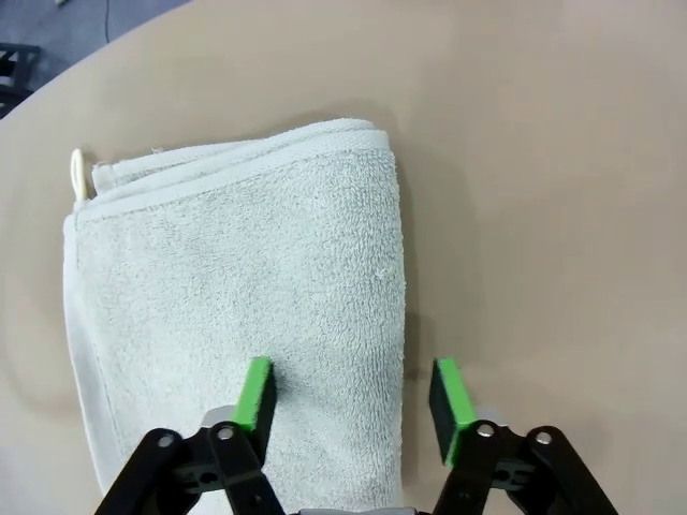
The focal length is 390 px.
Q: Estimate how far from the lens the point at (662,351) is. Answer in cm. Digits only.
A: 13.6
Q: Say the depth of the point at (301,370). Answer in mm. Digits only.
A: 148
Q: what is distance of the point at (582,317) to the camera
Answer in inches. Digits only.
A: 5.7
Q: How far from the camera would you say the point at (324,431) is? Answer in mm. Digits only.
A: 148
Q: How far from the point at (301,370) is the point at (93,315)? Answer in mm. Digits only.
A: 120
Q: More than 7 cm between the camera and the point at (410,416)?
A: Yes
